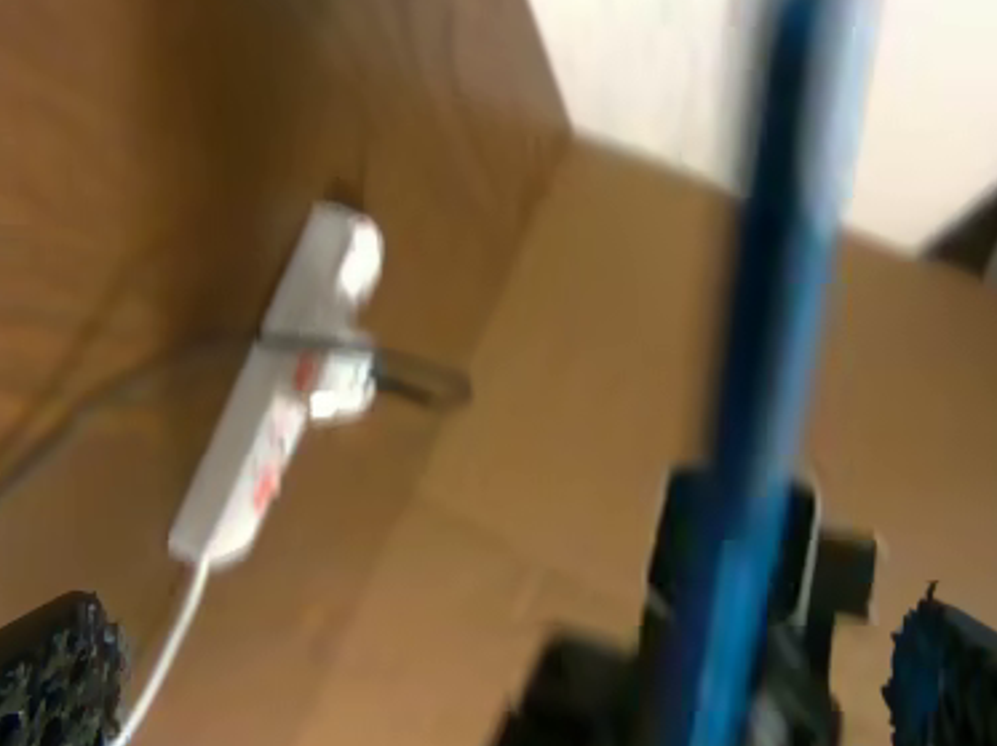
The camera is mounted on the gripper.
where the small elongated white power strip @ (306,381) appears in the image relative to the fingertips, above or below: above
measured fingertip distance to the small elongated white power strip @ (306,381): 369 mm
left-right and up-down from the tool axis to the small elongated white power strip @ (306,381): 109 mm left, 145 mm down
